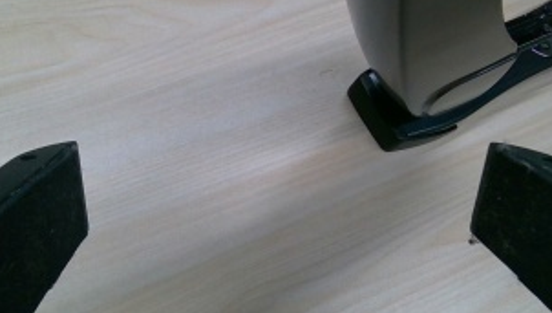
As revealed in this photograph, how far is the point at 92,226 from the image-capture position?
17.2 centimetres

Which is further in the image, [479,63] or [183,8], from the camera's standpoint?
[183,8]

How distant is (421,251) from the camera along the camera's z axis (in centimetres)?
20.6

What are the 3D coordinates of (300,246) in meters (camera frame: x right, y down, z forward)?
(0.011, 0.043, 0.192)

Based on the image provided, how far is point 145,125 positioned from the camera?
0.645 ft

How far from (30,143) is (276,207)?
0.400 feet

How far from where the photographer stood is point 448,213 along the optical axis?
21.8 centimetres

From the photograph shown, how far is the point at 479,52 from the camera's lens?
131 mm

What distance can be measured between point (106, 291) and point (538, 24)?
26.8 cm

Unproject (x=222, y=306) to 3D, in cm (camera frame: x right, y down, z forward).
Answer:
(-2.4, 6.6, 17.2)

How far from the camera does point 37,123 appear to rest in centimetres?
18.4

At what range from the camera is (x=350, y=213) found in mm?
205

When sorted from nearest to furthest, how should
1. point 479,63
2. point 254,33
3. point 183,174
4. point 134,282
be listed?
point 479,63, point 134,282, point 183,174, point 254,33

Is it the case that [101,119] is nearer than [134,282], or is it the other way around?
[134,282]

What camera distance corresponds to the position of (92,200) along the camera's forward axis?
0.579ft

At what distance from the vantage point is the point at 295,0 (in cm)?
25.2

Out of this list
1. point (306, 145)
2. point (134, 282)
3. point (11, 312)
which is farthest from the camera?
point (306, 145)

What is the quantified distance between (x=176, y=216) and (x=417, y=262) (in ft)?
0.40

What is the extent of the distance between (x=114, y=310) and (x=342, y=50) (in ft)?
0.62

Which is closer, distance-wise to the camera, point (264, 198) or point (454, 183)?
point (264, 198)

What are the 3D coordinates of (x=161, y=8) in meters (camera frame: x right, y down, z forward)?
(-0.067, -0.087, 0.226)

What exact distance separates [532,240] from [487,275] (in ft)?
0.49

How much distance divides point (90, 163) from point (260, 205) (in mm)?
84
